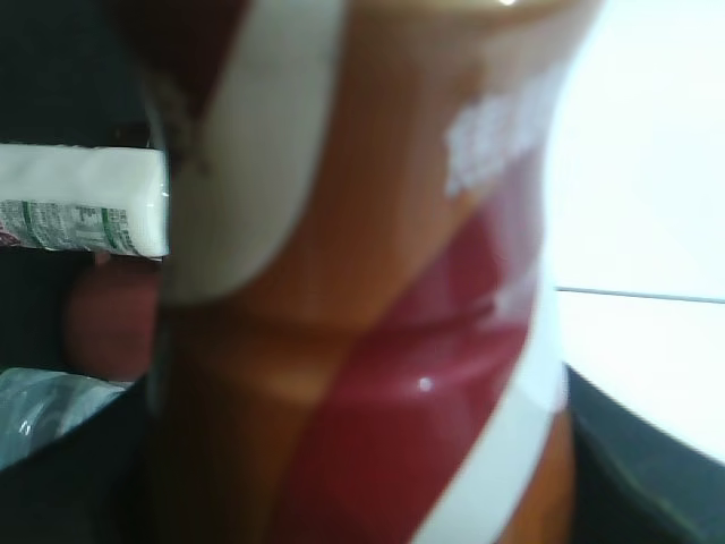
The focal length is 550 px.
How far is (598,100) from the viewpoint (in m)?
0.417

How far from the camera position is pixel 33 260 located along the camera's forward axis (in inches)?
10.63

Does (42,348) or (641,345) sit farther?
(641,345)

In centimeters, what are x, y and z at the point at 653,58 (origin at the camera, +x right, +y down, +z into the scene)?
(21.4, -14.3, 41.6)

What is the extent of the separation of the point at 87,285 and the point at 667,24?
1.408 feet

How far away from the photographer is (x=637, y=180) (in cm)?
41.6

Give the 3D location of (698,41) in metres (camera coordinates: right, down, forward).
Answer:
(0.248, -0.156, 0.416)

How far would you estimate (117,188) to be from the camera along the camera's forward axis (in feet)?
0.668

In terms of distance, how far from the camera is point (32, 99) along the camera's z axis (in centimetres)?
28.6

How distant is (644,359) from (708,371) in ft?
0.159

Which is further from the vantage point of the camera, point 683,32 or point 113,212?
point 683,32

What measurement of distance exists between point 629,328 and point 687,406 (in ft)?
0.225

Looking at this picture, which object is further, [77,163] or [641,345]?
[641,345]

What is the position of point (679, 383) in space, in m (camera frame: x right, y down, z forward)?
(0.227, 0.096, 0.405)

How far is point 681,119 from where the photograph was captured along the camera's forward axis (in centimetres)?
41.6

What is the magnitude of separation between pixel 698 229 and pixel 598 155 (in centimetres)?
9.2

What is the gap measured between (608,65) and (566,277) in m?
0.161

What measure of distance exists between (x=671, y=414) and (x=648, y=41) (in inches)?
10.76

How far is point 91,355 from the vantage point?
268mm

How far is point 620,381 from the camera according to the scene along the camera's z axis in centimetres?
40.4

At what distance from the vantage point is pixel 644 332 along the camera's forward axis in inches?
16.04
